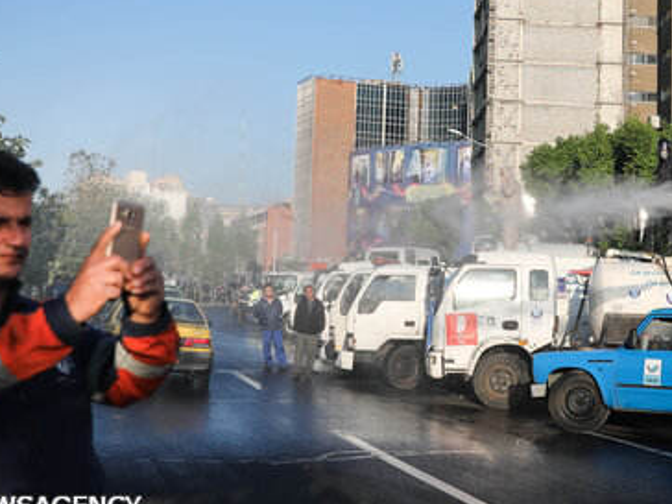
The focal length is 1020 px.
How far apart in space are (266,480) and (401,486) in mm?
1297

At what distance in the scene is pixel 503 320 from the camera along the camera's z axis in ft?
59.5

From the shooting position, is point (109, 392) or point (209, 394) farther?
point (209, 394)

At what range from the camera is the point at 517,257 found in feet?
60.7

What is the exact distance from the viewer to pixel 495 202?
6402 centimetres

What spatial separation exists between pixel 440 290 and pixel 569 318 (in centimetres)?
252

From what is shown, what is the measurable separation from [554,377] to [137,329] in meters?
12.9

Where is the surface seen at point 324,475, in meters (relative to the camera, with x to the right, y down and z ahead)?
(-0.12, 2.21, 10.23)

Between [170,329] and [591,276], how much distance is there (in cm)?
1500

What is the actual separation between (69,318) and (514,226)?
162 feet

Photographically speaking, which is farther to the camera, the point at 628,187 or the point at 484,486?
the point at 628,187

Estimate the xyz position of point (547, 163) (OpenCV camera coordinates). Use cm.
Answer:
(1087, -455, 5201)

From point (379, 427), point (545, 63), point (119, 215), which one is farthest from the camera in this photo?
point (545, 63)

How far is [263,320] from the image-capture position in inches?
914

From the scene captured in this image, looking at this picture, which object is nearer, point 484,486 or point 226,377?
point 484,486

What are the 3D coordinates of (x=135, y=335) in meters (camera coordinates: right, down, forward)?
(-0.51, 0.21, 2.63)

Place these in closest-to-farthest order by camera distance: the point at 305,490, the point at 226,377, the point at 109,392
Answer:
1. the point at 109,392
2. the point at 305,490
3. the point at 226,377

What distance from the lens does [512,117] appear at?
70.1 meters

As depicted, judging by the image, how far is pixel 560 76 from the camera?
70.0 meters

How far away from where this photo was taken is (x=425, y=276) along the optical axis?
70.9 ft

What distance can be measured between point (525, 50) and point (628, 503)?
6353cm

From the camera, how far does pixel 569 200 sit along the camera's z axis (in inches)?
1901

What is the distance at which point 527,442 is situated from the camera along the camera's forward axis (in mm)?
13302
